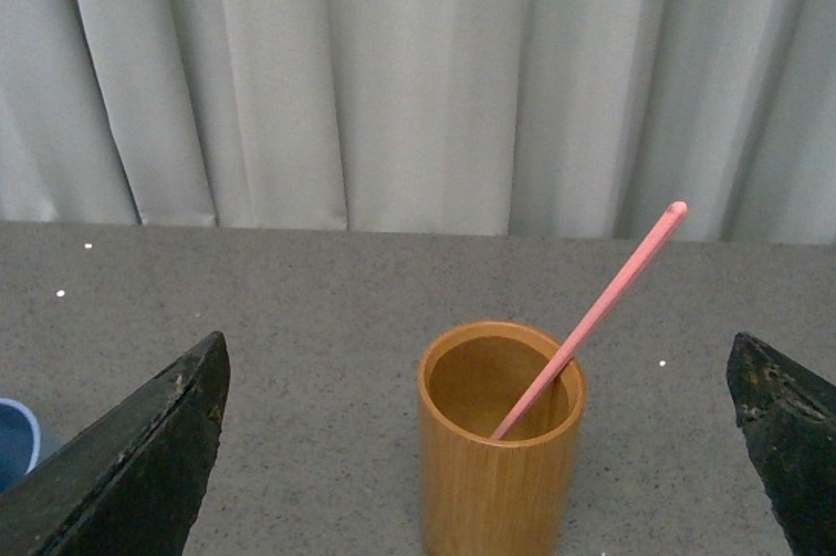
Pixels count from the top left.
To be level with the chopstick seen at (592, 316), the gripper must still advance 155 millimetres.
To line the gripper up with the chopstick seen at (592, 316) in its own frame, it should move 77 millimetres right and 122 millimetres down.
